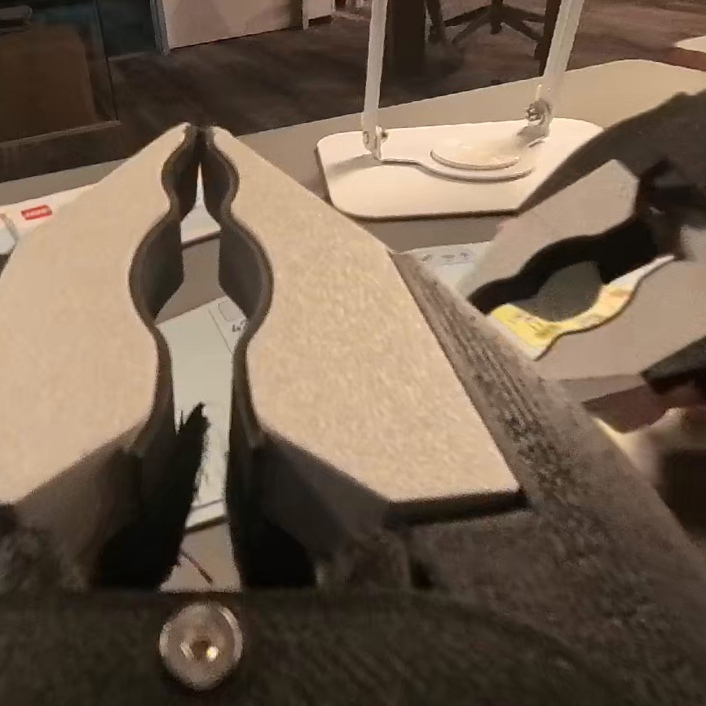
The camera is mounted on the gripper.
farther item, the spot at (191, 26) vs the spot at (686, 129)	The spot at (191, 26)
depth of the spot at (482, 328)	9.1 cm
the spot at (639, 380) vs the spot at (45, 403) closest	The spot at (45, 403)
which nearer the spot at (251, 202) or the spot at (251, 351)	The spot at (251, 351)
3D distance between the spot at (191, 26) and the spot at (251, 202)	417.5 cm
